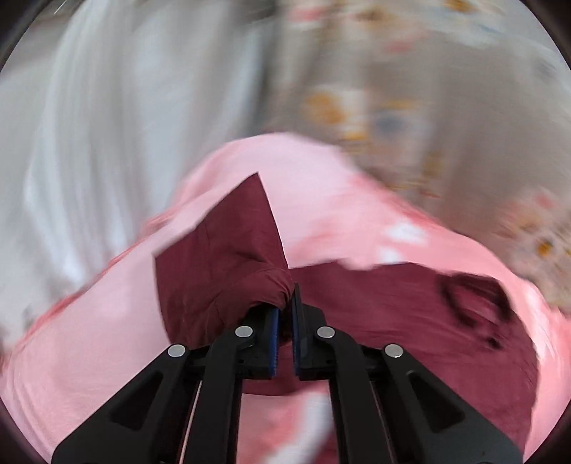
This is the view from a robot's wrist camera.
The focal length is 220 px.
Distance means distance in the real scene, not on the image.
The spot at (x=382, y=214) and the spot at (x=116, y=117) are twenty-one inches apart.
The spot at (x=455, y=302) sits eleven inches from the camera.
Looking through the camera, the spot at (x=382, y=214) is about eighteen inches away.
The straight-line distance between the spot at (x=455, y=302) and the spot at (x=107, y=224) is twenty-three inches.
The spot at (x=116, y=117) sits eight inches from the camera.
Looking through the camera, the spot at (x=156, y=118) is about ten inches away.
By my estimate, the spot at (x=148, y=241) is twelve inches from the camera.
